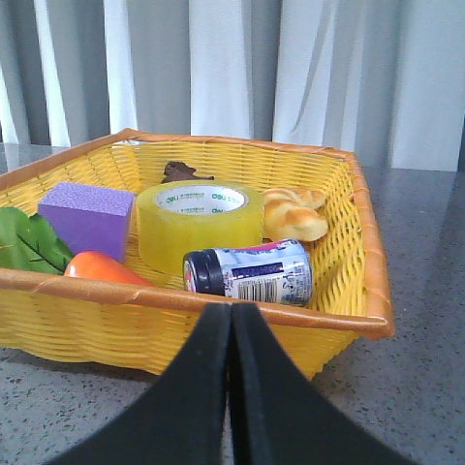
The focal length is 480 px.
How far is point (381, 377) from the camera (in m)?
0.292
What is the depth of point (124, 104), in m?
0.746
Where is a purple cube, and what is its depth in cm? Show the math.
Pixel: (86, 217)
Opposite edges: (38, 211), (128, 226)
Span in pixels = sqrt((128 - 38)**2 + (226 - 211)**2) = 91 px
Physical span ~ 6.0 cm
Depth = focal length * physical span / span in pixels = 480 * 6.0 / 91 = 31.6 cm
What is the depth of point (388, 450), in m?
0.060
